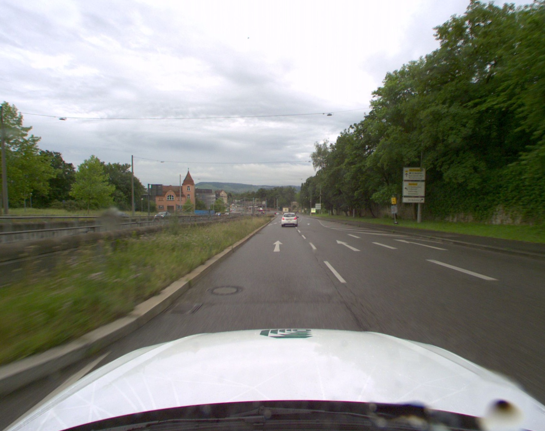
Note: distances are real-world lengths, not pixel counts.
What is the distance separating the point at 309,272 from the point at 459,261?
4660 mm

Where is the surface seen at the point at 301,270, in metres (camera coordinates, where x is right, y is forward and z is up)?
(0.76, 8.09, -1.41)

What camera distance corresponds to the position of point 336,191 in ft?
190

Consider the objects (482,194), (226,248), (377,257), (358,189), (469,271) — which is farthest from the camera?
(358,189)

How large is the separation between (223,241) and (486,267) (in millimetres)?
8999

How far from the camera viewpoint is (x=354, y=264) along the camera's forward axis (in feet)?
28.8

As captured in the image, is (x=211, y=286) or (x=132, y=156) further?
(x=132, y=156)

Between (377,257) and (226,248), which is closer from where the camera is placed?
(377,257)

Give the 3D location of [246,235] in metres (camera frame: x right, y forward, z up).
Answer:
(-1.53, 18.80, -1.15)

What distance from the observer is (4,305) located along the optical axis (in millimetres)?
3649

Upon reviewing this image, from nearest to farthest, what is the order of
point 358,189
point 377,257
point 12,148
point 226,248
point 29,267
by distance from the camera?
1. point 29,267
2. point 377,257
3. point 226,248
4. point 12,148
5. point 358,189

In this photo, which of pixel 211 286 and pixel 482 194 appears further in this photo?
pixel 482 194

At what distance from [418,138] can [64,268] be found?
27596mm

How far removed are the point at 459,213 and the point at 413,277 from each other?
2382cm

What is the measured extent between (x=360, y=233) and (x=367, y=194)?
93.8 feet

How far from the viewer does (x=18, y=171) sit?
3401cm

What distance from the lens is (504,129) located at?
25.5 meters

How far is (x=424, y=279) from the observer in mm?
6708

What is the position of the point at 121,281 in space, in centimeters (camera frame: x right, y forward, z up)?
(-255, 538, -110)

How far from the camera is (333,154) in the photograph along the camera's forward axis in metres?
60.4

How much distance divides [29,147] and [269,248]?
37299 mm

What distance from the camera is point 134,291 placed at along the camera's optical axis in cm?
506

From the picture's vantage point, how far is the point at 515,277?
6.74 m
